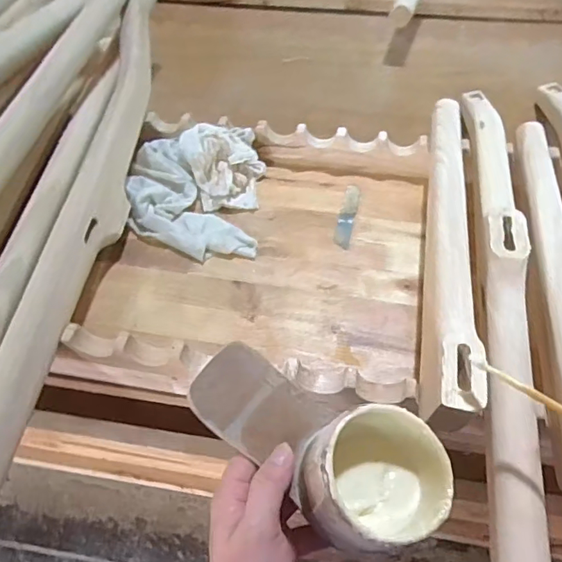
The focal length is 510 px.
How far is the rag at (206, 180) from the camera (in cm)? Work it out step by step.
Edges: (128, 175), (264, 174)
Actual size ≈ 16.0 cm
Apparent size = √((264 − 128)² + (175 − 174)²) = 136 px
Distance = focal length × actual size / apparent size = 510 × 16.0 / 136 = 60.0 cm
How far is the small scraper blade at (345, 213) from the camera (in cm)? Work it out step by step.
Edges: (354, 185), (340, 247)
Actual size ≈ 7.5 cm
Apparent size = √((354 − 340)² + (247 − 185)²) = 64 px
Distance = focal length × actual size / apparent size = 510 × 7.5 / 64 = 59.8 cm
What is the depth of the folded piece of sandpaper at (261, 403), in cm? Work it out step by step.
Edges: (198, 373), (302, 450)
Actual size ≈ 8.7 cm
Apparent size = √((302 − 198)² + (450 − 373)²) = 129 px
Distance = focal length × actual size / apparent size = 510 × 8.7 / 129 = 34.4 cm
